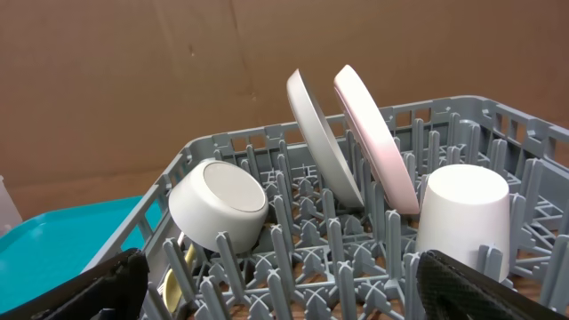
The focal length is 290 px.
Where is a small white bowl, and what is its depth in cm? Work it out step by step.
Position in the image: (218, 203)
Edges: (174, 187), (261, 224)
Size in pixels = √((261 − 174)² + (224 − 187)²) = 95 px
True size ≈ 10.5 cm
Distance from the camera = focal length × true size / size in pixels = 290 × 10.5 / 95 = 32.1 cm
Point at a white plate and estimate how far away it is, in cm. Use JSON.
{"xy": [318, 138], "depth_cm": 27.5}
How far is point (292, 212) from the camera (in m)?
0.391
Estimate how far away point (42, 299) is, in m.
0.061
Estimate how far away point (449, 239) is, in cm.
23.0
